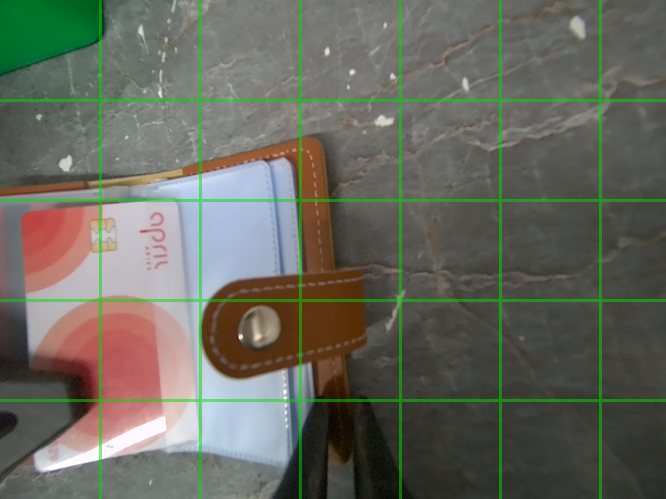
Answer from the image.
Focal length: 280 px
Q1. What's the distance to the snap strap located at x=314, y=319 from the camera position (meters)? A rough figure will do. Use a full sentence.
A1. Seen from the camera, the snap strap located at x=314, y=319 lies at a depth of 0.07 m.

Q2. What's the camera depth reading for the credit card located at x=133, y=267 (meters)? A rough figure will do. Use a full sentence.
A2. Seen from the camera, the credit card located at x=133, y=267 lies at a depth of 0.10 m.

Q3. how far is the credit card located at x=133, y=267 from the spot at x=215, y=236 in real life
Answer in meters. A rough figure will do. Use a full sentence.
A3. From the spot at x=215, y=236 to the credit card located at x=133, y=267 it is 0.03 m.

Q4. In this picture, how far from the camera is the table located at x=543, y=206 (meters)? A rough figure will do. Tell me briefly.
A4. The depth of the table located at x=543, y=206 is 0.08 m.

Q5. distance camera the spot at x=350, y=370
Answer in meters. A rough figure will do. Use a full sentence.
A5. The spot at x=350, y=370 lies at roughly 0.10 m from the camera.

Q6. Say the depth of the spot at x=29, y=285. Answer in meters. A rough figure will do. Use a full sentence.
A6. The z-distance from the camera to the spot at x=29, y=285 is 0.10 m.

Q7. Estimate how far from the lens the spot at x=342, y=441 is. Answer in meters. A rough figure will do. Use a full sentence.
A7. The spot at x=342, y=441 has a depth from the camera of 0.09 m.

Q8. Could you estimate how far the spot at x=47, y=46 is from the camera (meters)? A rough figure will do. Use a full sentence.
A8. Measured from the camera, the spot at x=47, y=46 is 0.12 m away.

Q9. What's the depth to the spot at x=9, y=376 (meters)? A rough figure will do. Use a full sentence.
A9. The spot at x=9, y=376 appears at a camera distance of 0.10 m.

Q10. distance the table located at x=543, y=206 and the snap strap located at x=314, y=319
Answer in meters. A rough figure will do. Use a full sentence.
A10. Measured in 3D, the distance from the table located at x=543, y=206 to the snap strap located at x=314, y=319 is 0.07 m.

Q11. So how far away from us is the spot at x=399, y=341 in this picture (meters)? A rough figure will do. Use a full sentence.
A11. The z-distance from the camera to the spot at x=399, y=341 is 0.09 m.

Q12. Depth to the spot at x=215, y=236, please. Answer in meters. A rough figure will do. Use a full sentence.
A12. The estimated depth of the spot at x=215, y=236 from the camera is 0.10 m.

